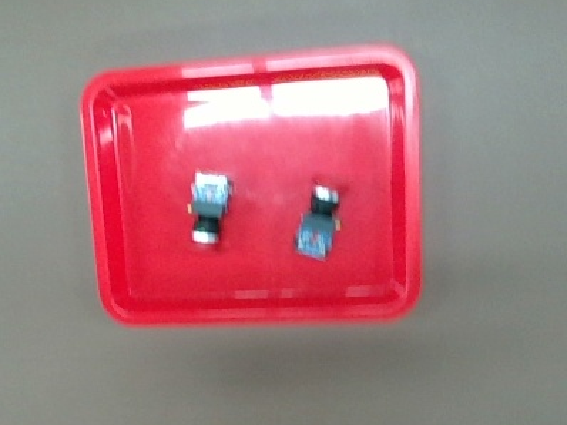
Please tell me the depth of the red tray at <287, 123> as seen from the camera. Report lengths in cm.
Its depth is about 55.8 cm.
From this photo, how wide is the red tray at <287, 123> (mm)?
The red tray at <287, 123>: about 328 mm.
